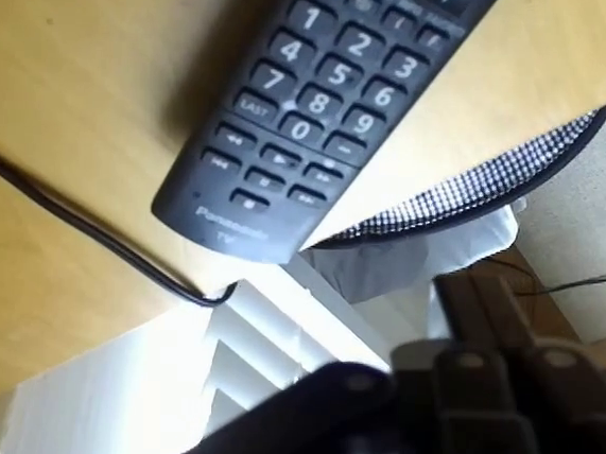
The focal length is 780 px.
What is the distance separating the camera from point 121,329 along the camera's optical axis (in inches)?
12.52

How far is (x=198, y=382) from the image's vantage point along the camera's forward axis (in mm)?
545

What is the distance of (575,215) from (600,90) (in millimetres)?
1146

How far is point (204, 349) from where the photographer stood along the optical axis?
56.3 centimetres

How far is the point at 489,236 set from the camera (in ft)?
3.092

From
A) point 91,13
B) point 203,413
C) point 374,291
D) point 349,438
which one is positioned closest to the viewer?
point 349,438

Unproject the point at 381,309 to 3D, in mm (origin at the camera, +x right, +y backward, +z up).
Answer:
(111, -1096, -117)

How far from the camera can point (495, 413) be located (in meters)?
0.104

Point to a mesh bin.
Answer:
[483,192]

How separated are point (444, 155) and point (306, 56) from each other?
0.245ft

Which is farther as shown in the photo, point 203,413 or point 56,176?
point 203,413

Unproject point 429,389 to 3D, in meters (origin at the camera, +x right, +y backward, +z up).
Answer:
(0.020, -0.121, -0.026)

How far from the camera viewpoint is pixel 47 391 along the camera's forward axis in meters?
0.443

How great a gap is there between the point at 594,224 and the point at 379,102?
48.18 inches

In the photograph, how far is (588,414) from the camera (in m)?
0.105

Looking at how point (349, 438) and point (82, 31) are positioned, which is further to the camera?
point (82, 31)

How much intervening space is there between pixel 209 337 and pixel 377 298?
1.744 feet

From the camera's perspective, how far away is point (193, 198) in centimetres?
24.0
